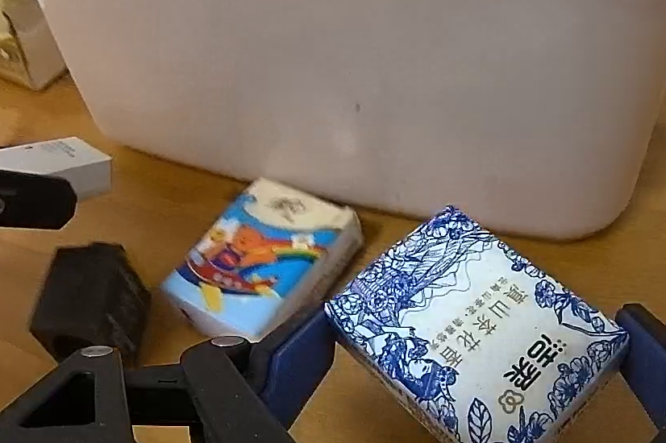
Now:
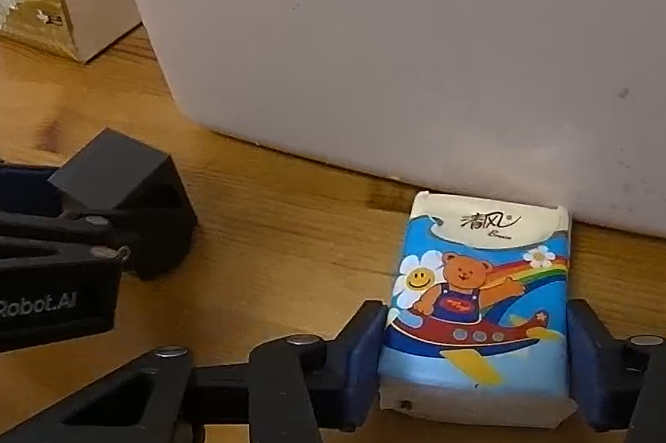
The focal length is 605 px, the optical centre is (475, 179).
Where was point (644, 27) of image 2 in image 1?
[356, 61]
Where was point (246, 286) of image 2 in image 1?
[135, 259]
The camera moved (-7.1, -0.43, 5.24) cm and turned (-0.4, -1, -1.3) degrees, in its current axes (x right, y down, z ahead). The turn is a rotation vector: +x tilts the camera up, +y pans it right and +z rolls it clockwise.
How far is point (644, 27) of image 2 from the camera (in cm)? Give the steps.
Same point in image 1: (356, 61)
Lens distortion: too large to triangulate
Estimated depth ~ 13.0 cm
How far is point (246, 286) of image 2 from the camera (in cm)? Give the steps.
Same point in image 1: (135, 259)
Lens distortion: too large to triangulate
Estimated depth ~ 18.1 cm
